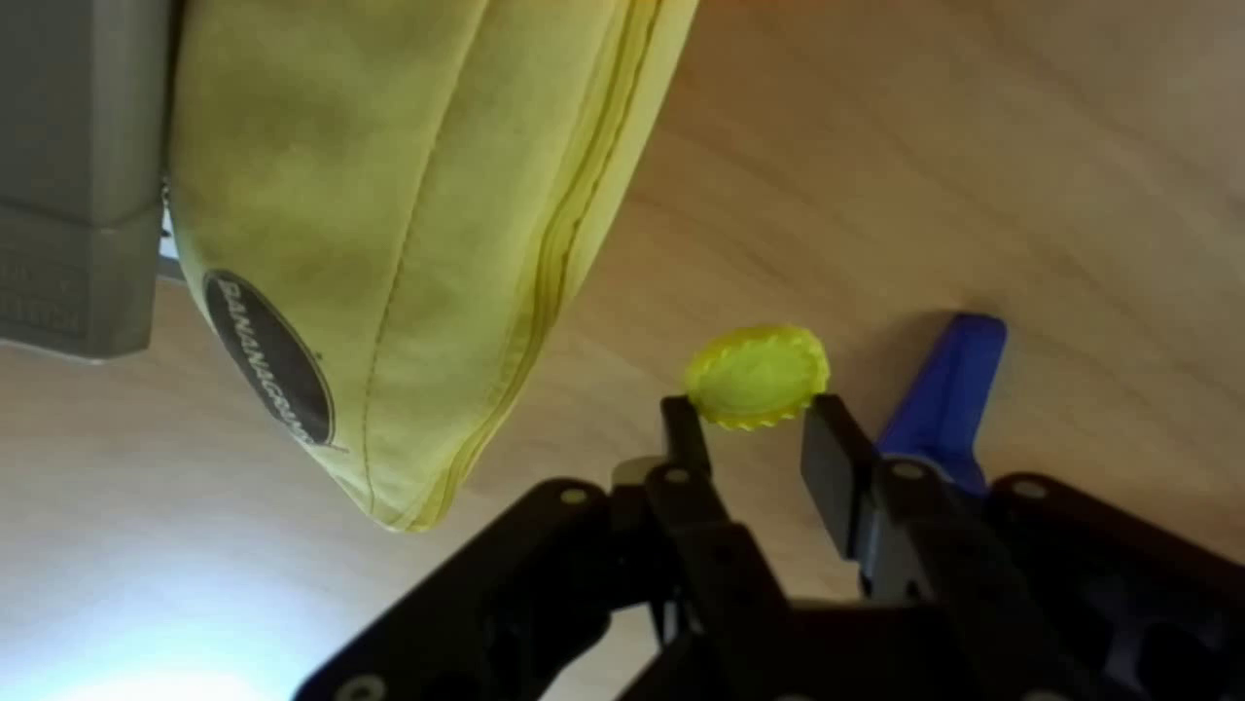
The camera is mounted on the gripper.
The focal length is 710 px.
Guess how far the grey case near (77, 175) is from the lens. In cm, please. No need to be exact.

Roughly 12 centimeters from the viewpoint.

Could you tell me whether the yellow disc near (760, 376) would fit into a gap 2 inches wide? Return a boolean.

true

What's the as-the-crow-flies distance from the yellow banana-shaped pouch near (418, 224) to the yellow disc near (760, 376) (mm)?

My estimate is 79 millimeters.

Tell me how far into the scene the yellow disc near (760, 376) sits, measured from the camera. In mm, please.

The depth is 159 millimeters.

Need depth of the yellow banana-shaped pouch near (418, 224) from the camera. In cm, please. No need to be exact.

I'd say 14 centimeters.

